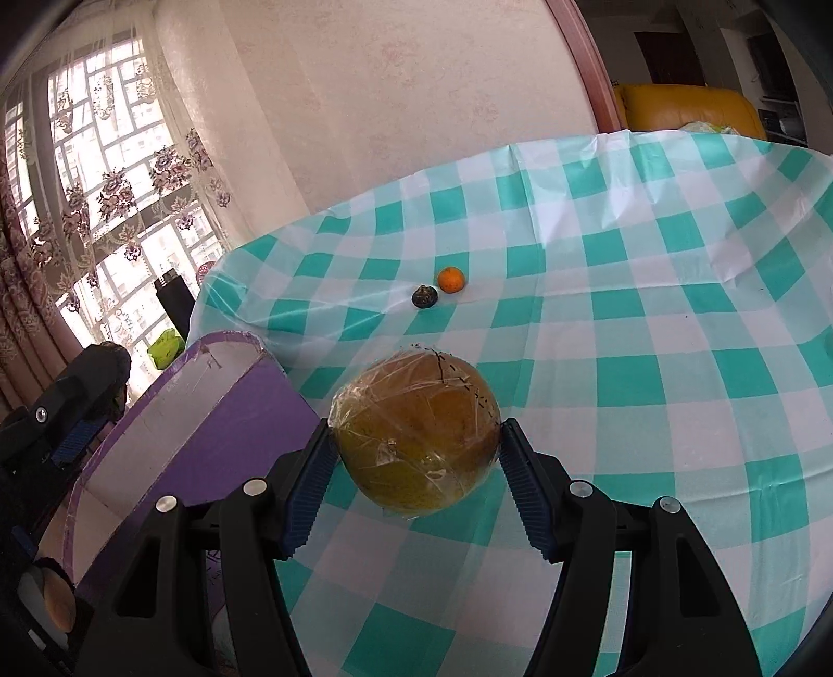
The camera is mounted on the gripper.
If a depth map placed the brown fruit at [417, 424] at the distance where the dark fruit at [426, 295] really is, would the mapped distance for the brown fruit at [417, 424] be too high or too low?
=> too high
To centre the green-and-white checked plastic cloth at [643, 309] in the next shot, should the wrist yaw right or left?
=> right
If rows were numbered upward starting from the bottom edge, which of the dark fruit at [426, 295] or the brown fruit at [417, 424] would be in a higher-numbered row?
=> the dark fruit
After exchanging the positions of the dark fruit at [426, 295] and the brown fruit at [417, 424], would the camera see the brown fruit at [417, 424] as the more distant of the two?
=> yes
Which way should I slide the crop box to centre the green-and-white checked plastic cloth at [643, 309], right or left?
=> right
